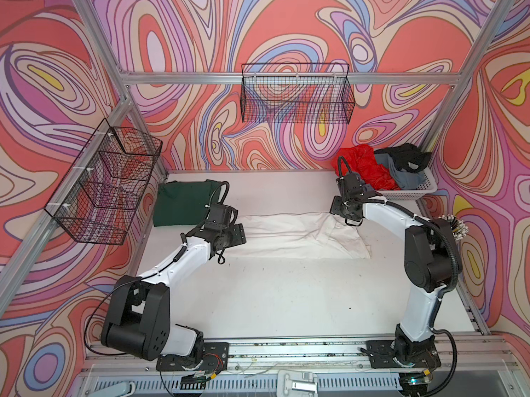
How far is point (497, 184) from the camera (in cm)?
79.2
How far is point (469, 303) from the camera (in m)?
0.90
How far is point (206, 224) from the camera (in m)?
0.71
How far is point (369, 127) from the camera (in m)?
1.12
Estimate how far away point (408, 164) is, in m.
1.16
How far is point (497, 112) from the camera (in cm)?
79.7
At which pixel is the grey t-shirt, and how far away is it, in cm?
(404, 180), 107.6 cm
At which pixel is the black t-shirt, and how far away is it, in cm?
(408, 158), 113.5 cm
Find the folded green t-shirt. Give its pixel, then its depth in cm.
(173, 206), 108.7 cm
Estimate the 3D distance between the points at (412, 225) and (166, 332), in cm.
52.8
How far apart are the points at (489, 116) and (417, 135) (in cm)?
33.1
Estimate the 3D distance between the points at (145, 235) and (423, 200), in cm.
123.4
